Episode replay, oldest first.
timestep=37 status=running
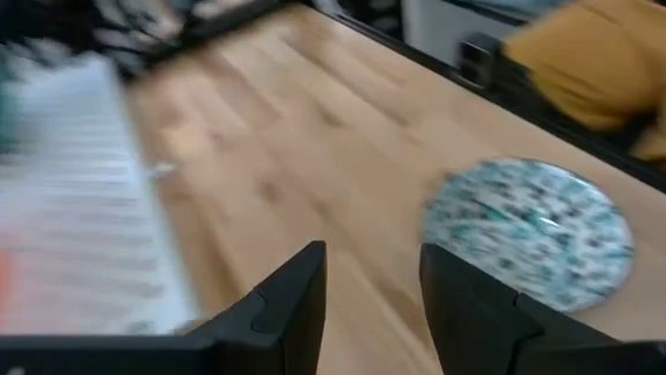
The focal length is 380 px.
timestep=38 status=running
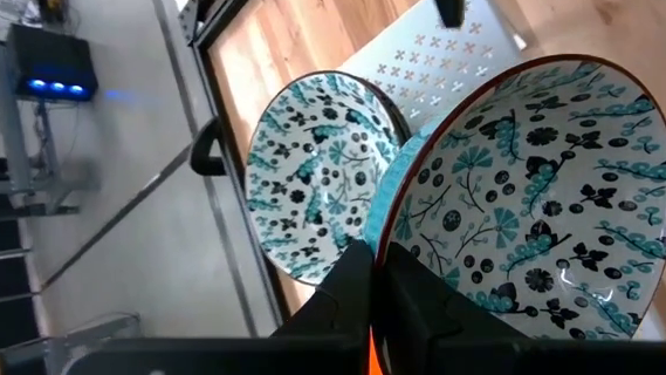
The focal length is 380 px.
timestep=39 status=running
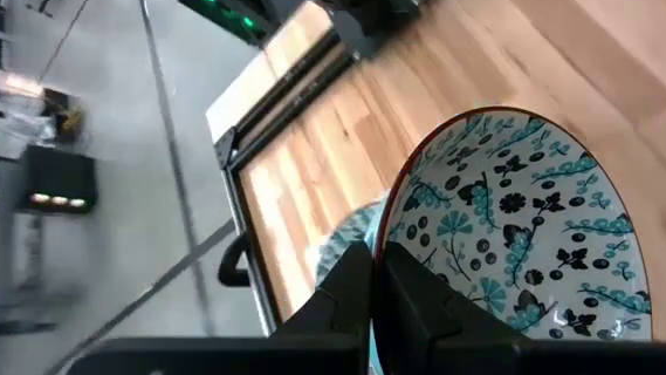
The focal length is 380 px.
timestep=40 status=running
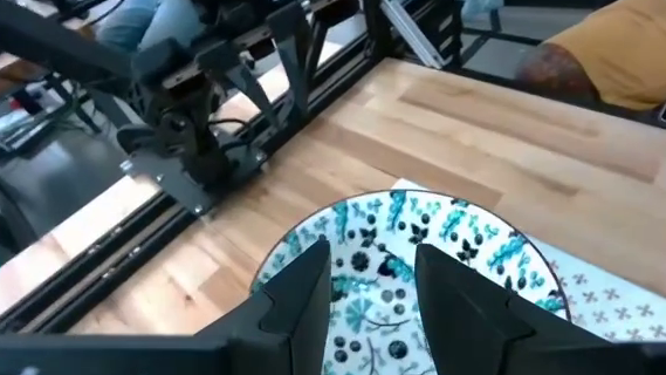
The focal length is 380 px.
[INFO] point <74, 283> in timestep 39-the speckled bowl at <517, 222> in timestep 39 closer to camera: the speckled bowl at <517, 222> in timestep 39
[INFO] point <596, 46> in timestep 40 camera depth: 75.1 cm
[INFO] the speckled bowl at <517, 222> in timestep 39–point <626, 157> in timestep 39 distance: 28.9 cm
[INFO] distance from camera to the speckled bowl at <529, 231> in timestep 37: 27.0 cm
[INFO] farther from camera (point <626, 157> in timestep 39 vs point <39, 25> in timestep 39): point <39, 25> in timestep 39
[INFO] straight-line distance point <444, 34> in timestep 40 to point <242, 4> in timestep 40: 59.8 cm
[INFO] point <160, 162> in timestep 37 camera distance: 46.0 cm
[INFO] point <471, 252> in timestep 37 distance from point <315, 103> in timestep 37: 28.3 cm
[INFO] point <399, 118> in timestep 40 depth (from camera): 56.0 cm
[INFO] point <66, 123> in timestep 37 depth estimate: 27.3 cm
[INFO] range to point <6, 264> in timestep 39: 335.3 cm
